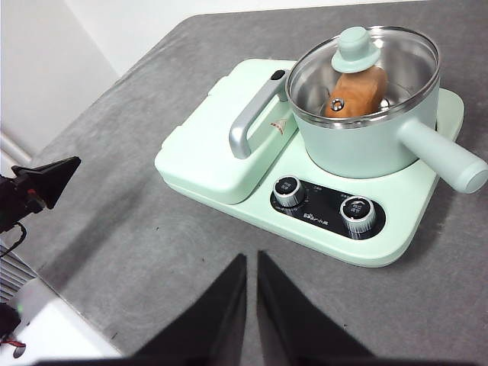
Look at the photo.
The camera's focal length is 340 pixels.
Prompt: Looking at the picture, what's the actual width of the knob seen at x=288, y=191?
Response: 3.2 cm.

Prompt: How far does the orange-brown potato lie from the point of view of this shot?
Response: 36.1 cm.

